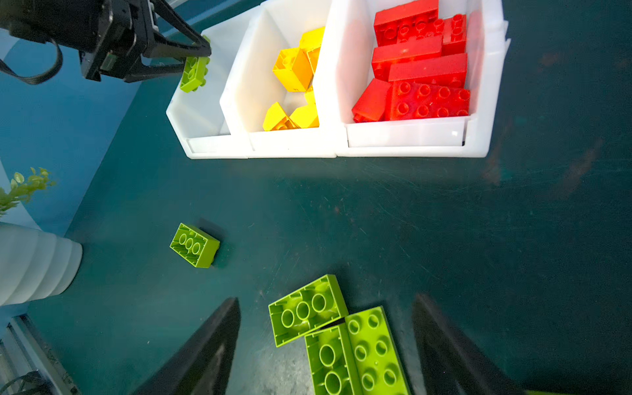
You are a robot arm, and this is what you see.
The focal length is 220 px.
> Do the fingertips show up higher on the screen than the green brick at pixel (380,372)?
yes
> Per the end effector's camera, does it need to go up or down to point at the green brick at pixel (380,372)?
down
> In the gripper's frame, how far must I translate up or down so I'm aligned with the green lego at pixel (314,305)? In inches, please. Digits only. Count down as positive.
3.2
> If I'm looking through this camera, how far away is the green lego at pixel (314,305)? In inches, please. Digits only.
7.3
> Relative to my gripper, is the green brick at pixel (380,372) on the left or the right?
right
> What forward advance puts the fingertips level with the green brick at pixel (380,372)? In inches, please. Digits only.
0.9
